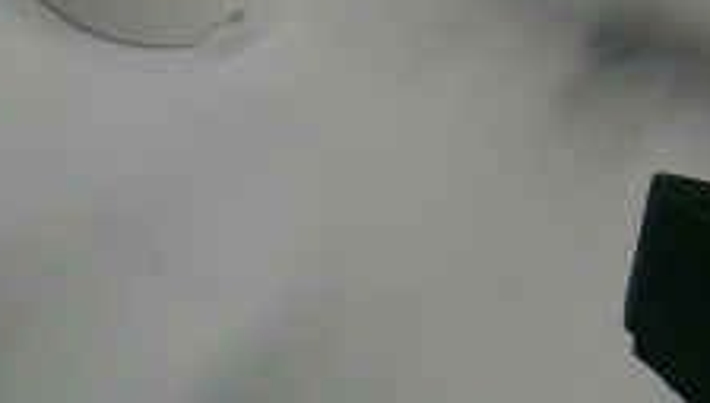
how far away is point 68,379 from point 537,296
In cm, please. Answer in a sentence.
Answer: The actual distance between point 537,296 and point 68,379 is close to 16.2 centimeters.
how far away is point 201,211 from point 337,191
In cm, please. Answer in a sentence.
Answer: The actual distance between point 337,191 and point 201,211 is close to 5.3 centimeters.
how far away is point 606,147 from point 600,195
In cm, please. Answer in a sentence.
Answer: The actual distance between point 600,195 and point 606,147 is close to 3.5 centimeters.
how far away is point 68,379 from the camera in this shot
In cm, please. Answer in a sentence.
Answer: Point 68,379 appears at a camera distance of 17.5 centimeters.
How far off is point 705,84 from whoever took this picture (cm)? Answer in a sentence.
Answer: Point 705,84 is at a depth of 40.6 centimeters.
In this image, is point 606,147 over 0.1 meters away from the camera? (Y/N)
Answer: Y
